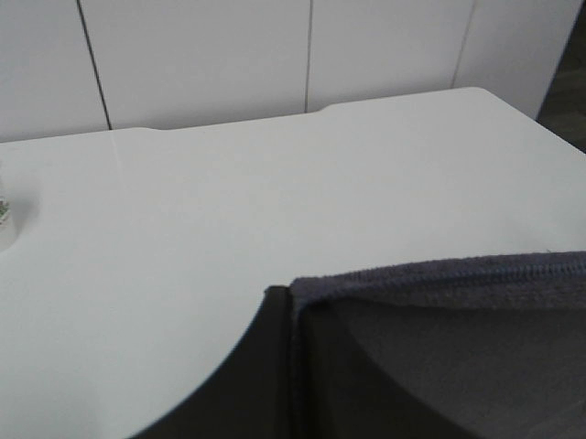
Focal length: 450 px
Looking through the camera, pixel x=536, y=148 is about 34.6 inches away.
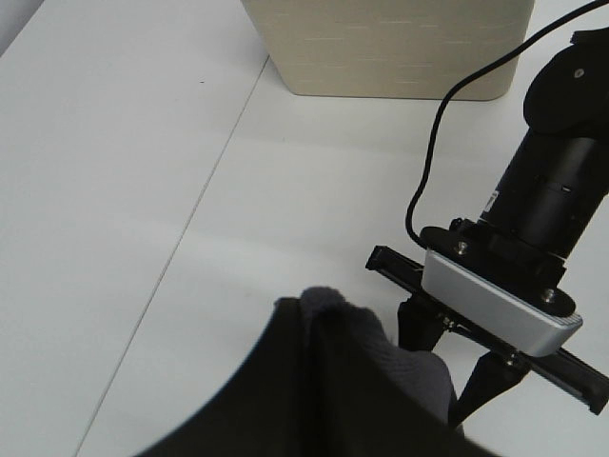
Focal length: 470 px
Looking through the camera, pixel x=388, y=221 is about 22.3 inches away.
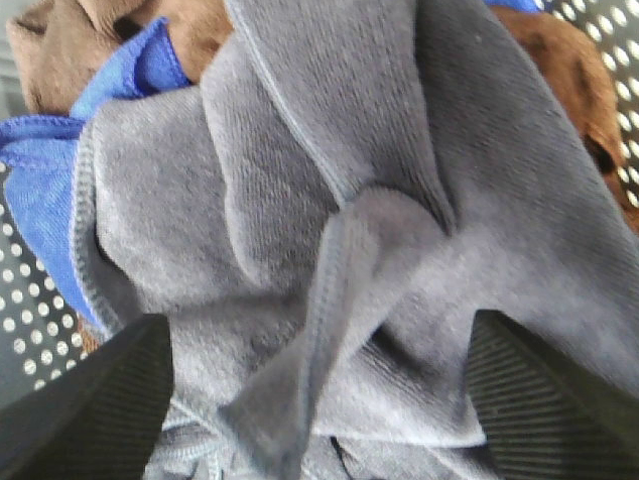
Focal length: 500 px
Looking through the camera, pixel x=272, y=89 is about 5.9 inches away.
